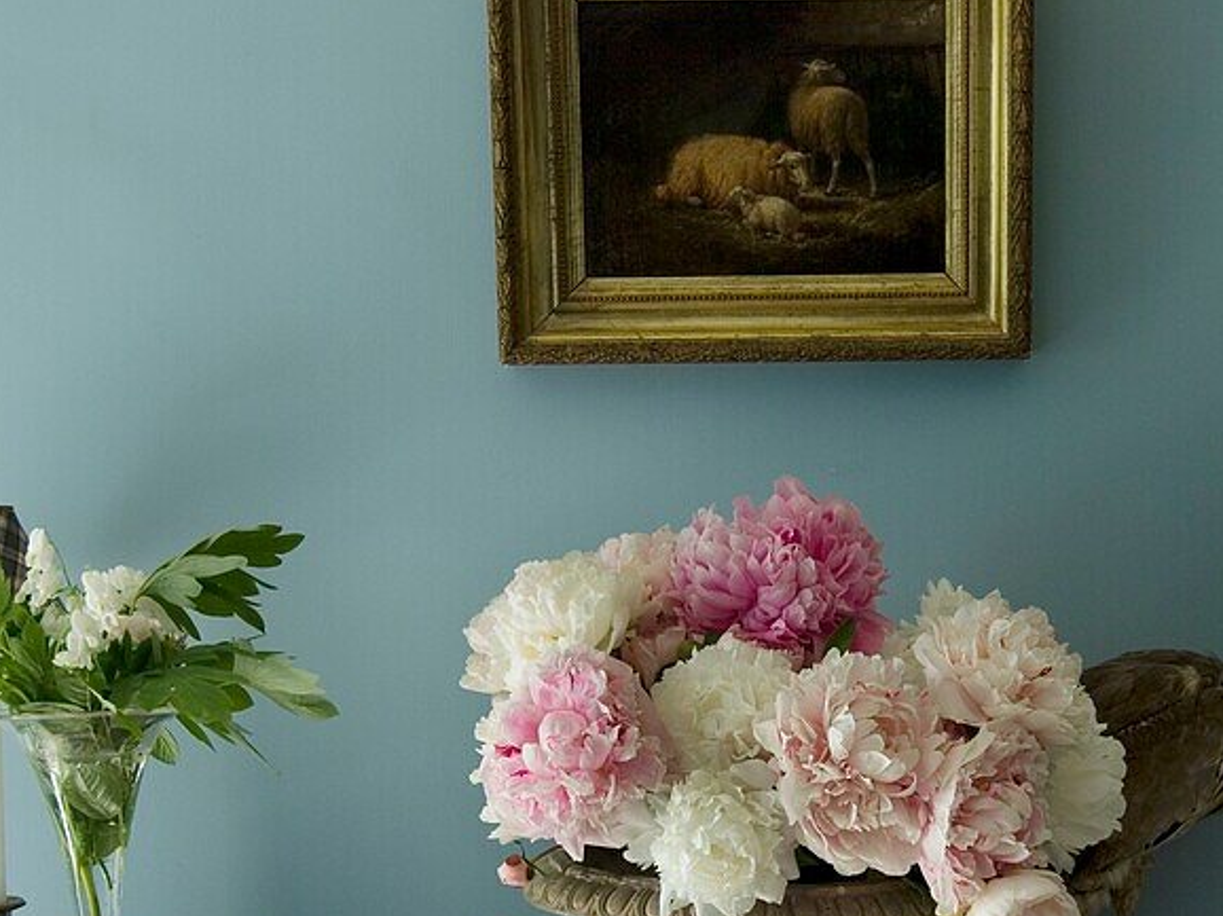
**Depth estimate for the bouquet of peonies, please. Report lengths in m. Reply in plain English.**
The camera is 1.6 meters from the bouquet of peonies.

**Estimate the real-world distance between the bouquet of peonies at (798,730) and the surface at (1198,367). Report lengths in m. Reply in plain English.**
Roughly 0.6 meters.

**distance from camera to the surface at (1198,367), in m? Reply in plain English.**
Close to 2.1 meters.

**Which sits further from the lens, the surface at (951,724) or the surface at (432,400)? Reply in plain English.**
the surface at (432,400)

